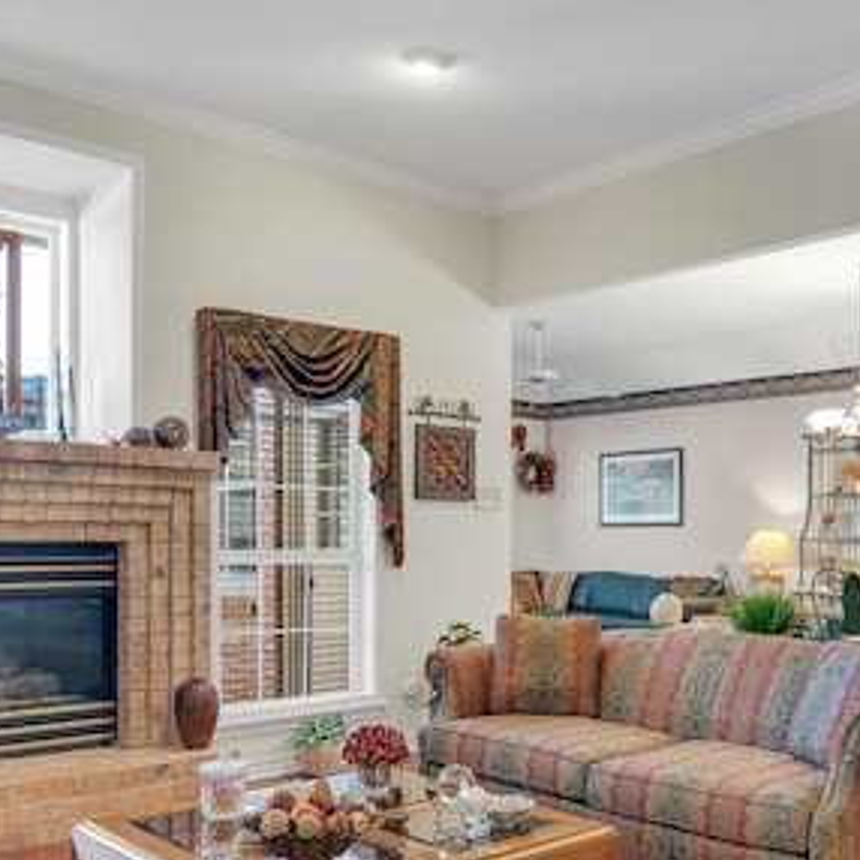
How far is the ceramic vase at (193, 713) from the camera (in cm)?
451.2
